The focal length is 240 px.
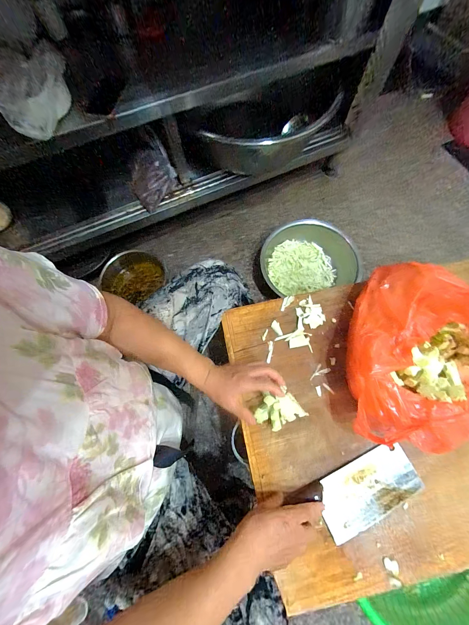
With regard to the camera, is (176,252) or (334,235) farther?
(176,252)

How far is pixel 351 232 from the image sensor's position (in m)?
1.053

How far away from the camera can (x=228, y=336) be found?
0.526 metres

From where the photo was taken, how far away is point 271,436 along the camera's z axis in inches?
17.88

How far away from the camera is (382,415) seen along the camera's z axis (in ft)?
1.269

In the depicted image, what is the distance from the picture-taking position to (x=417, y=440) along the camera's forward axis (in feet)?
1.219

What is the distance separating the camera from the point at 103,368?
0.917ft

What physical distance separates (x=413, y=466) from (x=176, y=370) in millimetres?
467

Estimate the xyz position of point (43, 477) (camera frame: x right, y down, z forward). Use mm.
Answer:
(-163, 140, 204)

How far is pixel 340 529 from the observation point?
1.312ft

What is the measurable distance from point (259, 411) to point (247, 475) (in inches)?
17.83

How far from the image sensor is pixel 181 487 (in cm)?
44.3

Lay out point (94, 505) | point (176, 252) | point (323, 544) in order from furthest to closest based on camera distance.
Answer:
point (176, 252) → point (323, 544) → point (94, 505)

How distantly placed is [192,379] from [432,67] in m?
2.133

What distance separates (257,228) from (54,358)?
0.953 metres

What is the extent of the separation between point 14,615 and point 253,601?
0.319 meters

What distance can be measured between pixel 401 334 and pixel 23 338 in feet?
1.666

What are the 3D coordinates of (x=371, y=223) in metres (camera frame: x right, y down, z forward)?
(0.621, -0.401, 1.082)

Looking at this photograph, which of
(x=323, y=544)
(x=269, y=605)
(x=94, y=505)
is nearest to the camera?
(x=94, y=505)

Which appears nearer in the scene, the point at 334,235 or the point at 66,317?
the point at 66,317

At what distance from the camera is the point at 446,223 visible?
1.059 metres

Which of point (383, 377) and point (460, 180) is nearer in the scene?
point (383, 377)

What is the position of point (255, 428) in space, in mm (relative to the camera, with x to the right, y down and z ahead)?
(41, 223, 458)
